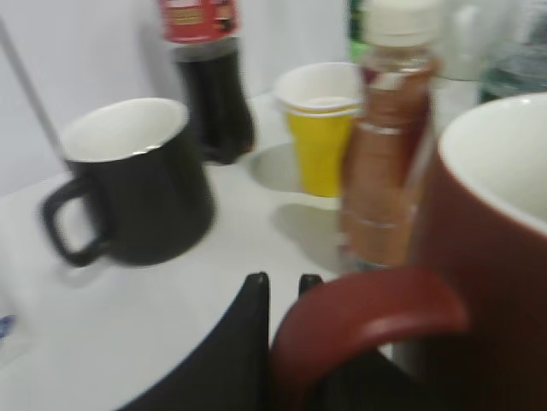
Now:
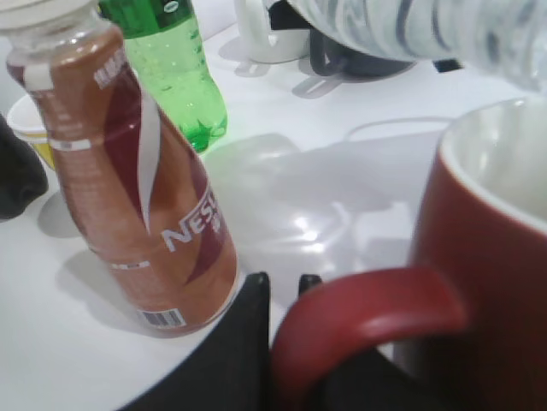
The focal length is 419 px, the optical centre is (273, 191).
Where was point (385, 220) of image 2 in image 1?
hidden
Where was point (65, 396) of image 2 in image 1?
hidden
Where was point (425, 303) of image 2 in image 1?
on the gripper
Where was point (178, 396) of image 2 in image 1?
on the gripper
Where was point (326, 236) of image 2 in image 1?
hidden
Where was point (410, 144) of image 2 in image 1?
out of view
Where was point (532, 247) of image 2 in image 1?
on the gripper
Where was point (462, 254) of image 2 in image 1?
on the gripper
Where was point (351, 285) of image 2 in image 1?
on the gripper
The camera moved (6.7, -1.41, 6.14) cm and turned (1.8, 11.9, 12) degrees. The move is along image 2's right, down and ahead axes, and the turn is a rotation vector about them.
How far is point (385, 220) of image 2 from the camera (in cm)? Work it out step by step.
Same point in image 1: hidden, so can't triangulate
Estimated depth: about 23.9 cm
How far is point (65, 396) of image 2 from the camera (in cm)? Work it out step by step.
Same point in image 1: hidden, so can't triangulate
Estimated depth: about 19.2 cm
